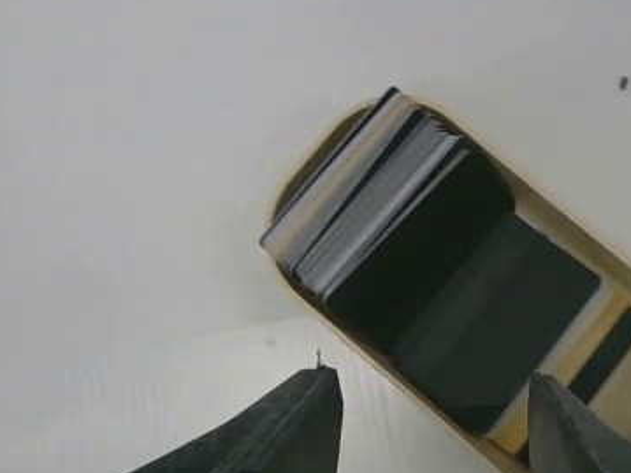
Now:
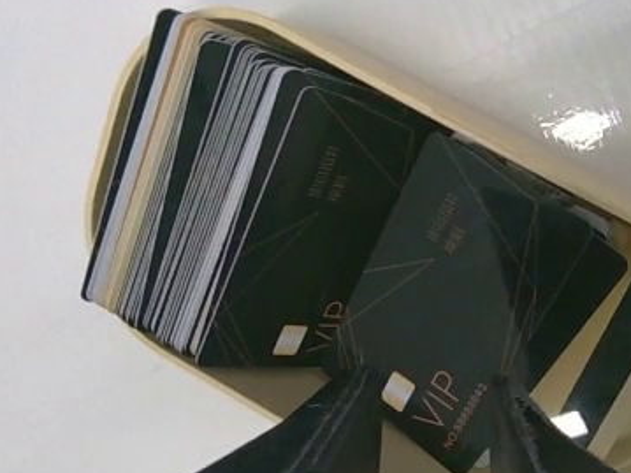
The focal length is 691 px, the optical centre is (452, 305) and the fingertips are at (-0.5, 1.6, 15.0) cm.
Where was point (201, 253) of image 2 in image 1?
[355, 236]
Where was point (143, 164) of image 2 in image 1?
[341, 168]
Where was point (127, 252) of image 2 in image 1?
[306, 220]
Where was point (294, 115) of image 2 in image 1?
[454, 163]
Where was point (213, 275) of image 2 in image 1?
[357, 251]
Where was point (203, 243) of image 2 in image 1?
[359, 229]
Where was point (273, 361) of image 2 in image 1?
[375, 318]
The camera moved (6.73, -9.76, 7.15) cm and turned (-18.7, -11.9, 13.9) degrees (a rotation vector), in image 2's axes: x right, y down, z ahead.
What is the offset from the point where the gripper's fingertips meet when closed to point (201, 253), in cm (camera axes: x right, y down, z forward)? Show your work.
Match in image 1: (355, 236)
Lens distortion: small
With the camera's turn undone = (355, 236) rotated by (18.7, 11.9, -13.9) degrees = (453, 6)
Parallax in x = 453 − 201 = 252 px
Pixels from centre = 453 − 452 = 1 px
Depth = (focal length × move right − pixels from centre × move ahead) ÷ parallax = (691 × 6.73 − 1 × 7.15) ÷ 252 = (4650.43 − 7.15) ÷ 252 = 4643.28 ÷ 252 = 18.4 cm
Right of the camera = (x − centre x) × depth ÷ focal length = (201 − 452) × 18.4 ÷ 691 = -6.7 cm
Down from the camera = (y − centre y) × depth ÷ focal length = (253 − 305) × 18.4 ÷ 691 = -1.4 cm
Offset = (right, down, depth) − fingertips = (-6.7, -1.4, 18.4) − (-0.5, 1.6, 15.0) = (-6.2, -3.0, 3.4) cm
Between the fingers? no
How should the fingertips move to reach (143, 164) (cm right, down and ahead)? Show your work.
Match in image 1: (341, 168)
Lens distortion: small
With the camera's turn undone = (341, 168) rotated by (18.7, 11.9, -13.9) degrees = (418, -68)
Parallax in x = 418 − 143 = 275 px
Pixels from centre = 418 − 452 = -34 px
Depth = (focal length × move right − pixels from centre × move ahead) ÷ parallax = (691 × 6.73 − (-34) × 7.15) ÷ 275 = (4650.43 − (-243.1)) ÷ 275 = 4893.53 ÷ 275 = 17.8 cm
Right of the camera = (x − centre x) × depth ÷ focal length = (143 − 452) × 17.8 ÷ 691 = -8.0 cm
Down from the camera = (y − centre y) × depth ÷ focal length = (164 − 305) × 17.8 ÷ 691 = -3.6 cm
Offset = (right, down, depth) − fingertips = (-8.0, -3.6, 17.8) − (-0.5, 1.6, 15.0) = (-7.5, -5.2, 2.8) cm
Between the fingers? no
